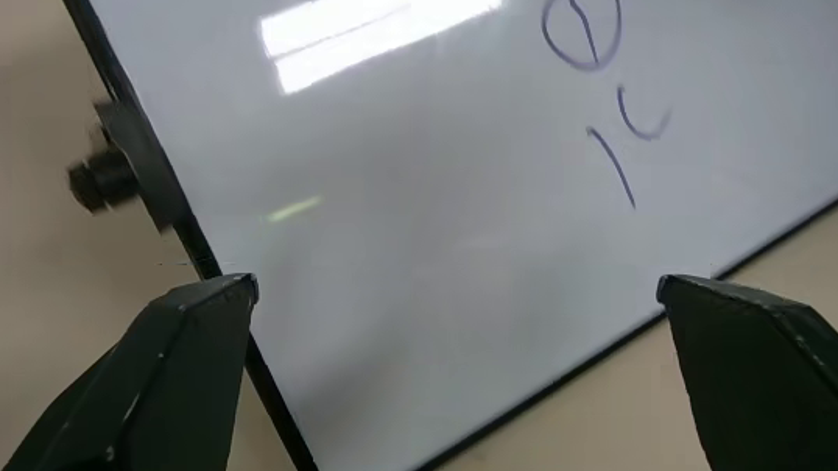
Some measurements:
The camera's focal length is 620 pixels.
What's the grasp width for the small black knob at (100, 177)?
1.4 cm
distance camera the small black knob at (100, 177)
13.7 cm
